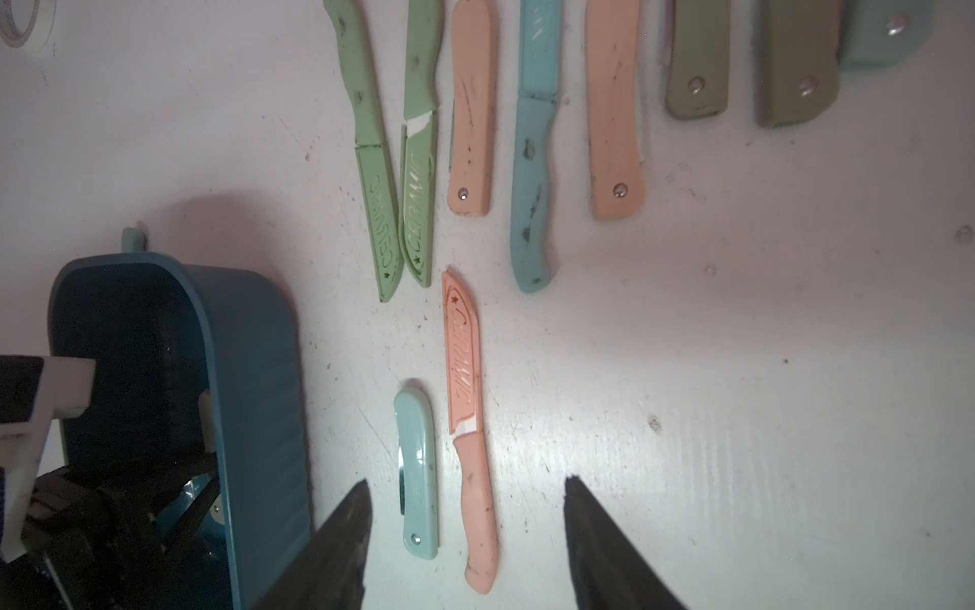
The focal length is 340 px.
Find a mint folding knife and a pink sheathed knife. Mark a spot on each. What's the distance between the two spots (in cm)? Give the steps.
Mint folding knife: at (416, 465), depth ≈ 20.6 cm
Pink sheathed knife: at (463, 369), depth ≈ 19.4 cm
Offset across the image ≈ 6.3 cm
Depth offset = 20.6 − 19.4 = 1.2 cm
Straight-line distance = √(offset across the image² + depth offset²) = √(6.3² + 1.2²) = 6.4 cm
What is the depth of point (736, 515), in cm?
15.9
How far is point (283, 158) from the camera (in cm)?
23.3
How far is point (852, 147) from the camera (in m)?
0.137
